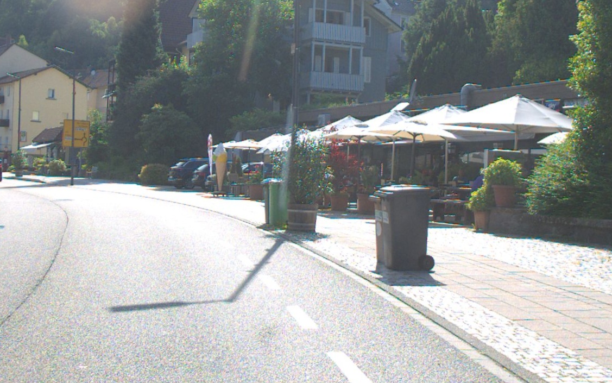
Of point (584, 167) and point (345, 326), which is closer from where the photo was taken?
point (345, 326)

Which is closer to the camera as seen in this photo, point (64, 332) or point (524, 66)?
point (64, 332)

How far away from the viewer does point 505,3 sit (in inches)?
2565

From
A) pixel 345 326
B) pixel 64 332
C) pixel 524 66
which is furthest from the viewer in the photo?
pixel 524 66

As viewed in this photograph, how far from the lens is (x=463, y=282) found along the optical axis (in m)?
10.6

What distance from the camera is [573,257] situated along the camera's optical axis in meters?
13.3

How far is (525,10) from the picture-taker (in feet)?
172

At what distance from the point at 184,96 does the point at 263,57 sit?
7.83 m

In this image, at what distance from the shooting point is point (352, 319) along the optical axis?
809cm

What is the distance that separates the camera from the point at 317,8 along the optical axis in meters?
61.6

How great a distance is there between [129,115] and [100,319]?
53510 millimetres

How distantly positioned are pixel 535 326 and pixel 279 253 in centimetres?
581

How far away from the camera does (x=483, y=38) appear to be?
5551cm

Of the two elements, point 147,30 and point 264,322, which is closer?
point 264,322

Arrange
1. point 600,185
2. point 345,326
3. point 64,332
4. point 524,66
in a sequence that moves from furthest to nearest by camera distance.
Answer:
point 524,66 → point 600,185 → point 345,326 → point 64,332

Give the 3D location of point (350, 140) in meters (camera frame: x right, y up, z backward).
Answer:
(1.31, 1.46, -26.19)

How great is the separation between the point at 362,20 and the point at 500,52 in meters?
11.7

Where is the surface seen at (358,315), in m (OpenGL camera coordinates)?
(0.49, -1.10, -8.30)

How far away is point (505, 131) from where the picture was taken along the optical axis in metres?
25.1

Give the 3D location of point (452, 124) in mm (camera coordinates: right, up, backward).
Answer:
(3811, 1671, -23241)

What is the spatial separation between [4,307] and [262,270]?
3.81 meters

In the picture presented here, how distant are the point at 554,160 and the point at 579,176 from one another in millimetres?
1639

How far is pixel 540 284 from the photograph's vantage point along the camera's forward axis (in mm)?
10510
